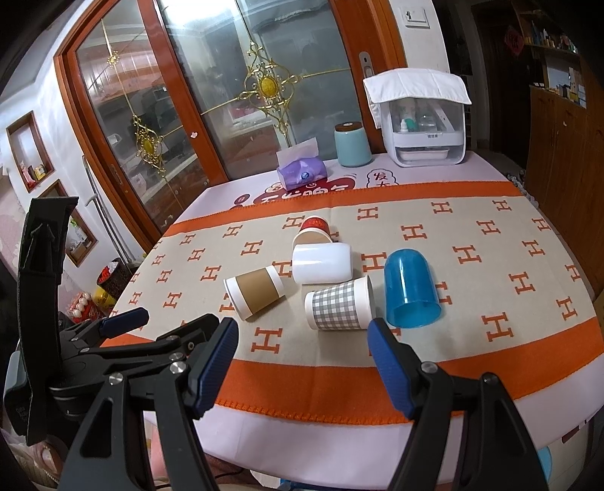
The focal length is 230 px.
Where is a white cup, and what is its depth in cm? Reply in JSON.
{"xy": [315, 263], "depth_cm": 35.0}
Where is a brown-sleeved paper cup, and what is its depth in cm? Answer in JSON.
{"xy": [252, 290], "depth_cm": 34.0}
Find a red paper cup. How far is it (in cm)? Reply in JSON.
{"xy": [315, 227], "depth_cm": 39.5}
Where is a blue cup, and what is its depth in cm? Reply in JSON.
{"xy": [412, 299], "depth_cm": 24.6}
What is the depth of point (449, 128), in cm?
47.9
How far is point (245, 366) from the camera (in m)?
0.305
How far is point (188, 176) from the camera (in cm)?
102.6
